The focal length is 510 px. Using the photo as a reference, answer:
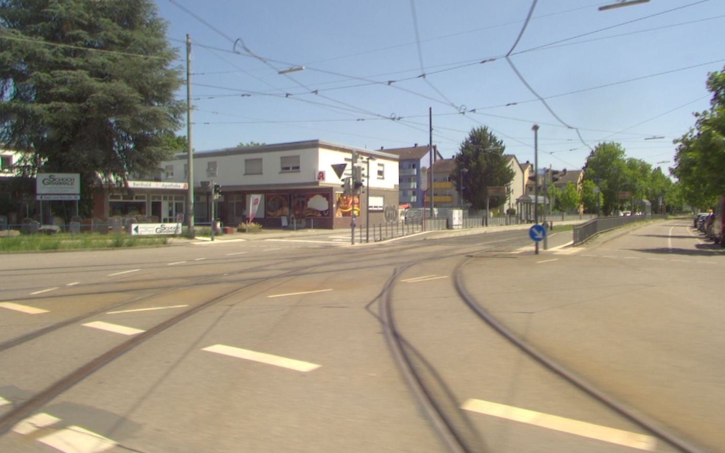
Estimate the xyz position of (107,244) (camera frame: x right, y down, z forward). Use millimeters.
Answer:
(-12216, 828, 24461)

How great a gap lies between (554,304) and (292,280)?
18.3 ft

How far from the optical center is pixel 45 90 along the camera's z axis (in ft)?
96.7

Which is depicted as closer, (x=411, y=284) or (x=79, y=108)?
(x=411, y=284)

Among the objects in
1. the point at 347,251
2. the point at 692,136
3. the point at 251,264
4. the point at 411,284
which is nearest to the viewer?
the point at 411,284

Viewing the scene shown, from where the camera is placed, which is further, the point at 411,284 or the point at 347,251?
the point at 347,251

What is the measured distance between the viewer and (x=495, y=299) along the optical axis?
905cm

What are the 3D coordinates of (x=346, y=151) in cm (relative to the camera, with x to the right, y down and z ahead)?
(-142, -632, 4429)

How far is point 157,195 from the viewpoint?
154 feet

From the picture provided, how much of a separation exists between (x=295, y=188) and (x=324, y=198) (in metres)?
2.61

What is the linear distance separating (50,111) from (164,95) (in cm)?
830

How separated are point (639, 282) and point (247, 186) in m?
37.8

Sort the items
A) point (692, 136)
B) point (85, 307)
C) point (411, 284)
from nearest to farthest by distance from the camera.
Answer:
point (85, 307), point (411, 284), point (692, 136)

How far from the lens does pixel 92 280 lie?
452 inches

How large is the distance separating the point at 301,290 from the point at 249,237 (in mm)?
22885

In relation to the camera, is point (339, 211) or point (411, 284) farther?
point (339, 211)

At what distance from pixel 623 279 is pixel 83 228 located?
30496mm

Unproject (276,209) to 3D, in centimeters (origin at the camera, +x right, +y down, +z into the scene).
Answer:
(-805, -151, 4762)

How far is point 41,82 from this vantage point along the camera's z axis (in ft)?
94.2

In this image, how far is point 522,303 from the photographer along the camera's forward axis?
861 centimetres

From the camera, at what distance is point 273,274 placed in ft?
41.8

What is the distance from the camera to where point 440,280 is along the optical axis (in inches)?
460

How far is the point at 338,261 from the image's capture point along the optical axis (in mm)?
16493
